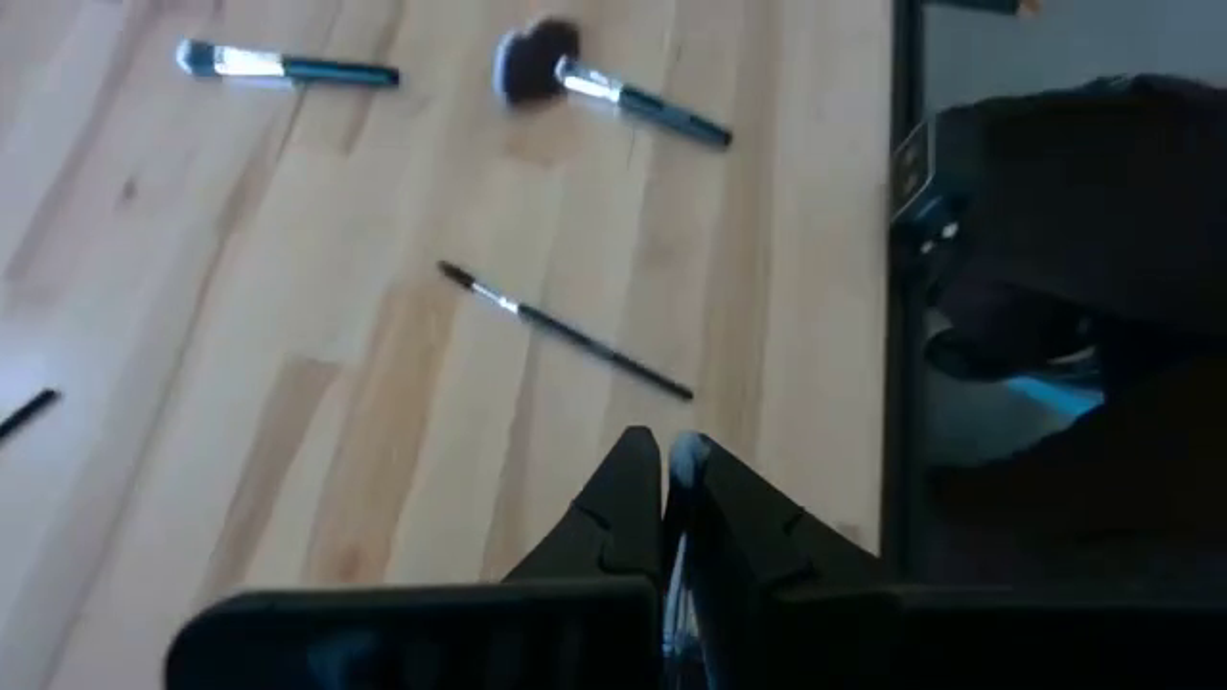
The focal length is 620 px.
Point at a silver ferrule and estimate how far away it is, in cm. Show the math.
Pixel: (581, 79)
Edges: (557, 68), (619, 97)
Apparent size = √((619 - 557)² + (97 - 68)²) = 68 px
Actual size ≈ 4.3 cm
Distance = focal length · actual size / apparent size = 620 · 4.3 / 68 = 39.2 cm
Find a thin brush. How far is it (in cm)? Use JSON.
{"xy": [449, 269], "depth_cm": 34.1}
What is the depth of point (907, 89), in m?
0.374
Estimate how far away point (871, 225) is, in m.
0.345
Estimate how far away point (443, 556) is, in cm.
29.4
